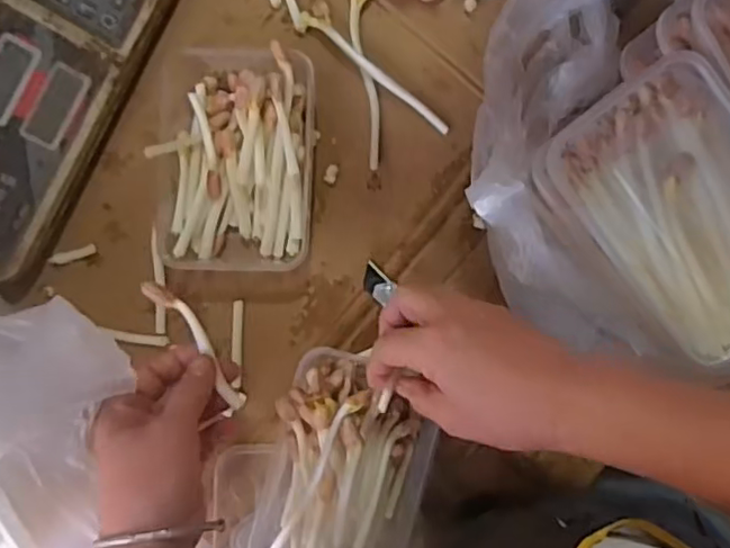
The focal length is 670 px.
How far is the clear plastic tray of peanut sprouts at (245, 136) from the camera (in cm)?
51.8
